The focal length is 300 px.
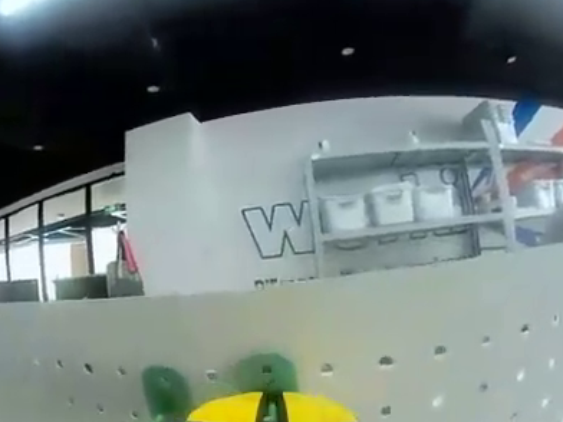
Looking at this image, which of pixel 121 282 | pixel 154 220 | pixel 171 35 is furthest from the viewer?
pixel 154 220

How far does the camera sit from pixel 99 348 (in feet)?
0.41

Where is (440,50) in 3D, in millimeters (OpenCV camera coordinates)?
(1408, -1472, 2175)

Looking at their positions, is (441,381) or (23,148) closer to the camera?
(441,381)

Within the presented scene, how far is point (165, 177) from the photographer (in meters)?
2.61

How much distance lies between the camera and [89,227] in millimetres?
3410

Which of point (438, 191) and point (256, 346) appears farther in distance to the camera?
point (438, 191)

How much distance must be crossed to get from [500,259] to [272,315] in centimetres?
10.9

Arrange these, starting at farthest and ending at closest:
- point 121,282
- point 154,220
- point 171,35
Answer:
1. point 154,220
2. point 121,282
3. point 171,35

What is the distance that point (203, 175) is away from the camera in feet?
8.82

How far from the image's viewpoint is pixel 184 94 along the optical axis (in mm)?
2544

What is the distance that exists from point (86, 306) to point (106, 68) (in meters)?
2.56

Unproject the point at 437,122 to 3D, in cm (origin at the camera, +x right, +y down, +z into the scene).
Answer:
(149.5, -89.0, 258.1)

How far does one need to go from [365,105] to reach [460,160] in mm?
1000

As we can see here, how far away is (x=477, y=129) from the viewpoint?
2245 millimetres

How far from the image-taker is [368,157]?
2131mm

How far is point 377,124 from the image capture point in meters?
2.65

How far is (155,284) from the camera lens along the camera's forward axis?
2460 millimetres

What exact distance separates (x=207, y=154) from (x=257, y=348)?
9.315 ft

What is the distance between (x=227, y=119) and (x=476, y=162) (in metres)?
2.39

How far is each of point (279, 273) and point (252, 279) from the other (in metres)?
0.25

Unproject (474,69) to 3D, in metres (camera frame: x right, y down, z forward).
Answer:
(1.883, -1.451, 2.308)

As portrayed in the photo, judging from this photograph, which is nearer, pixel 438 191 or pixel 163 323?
pixel 163 323
